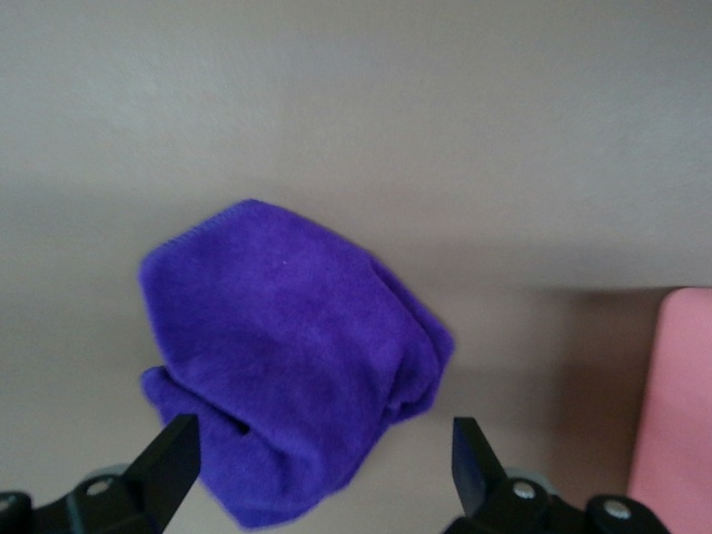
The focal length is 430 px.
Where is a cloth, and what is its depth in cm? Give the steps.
Position in the image: (295, 344)
Edges: (169, 241), (367, 453)
Apparent size = √((367 − 169)² + (453 − 241)²) = 290 px
Actual size ≈ 16.3 cm
Depth = focal length × actual size ÷ apparent size = 430 × 16.3 ÷ 290 = 24.2 cm
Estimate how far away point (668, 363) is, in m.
0.24
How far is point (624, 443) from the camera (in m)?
0.27
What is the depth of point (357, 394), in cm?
23.3
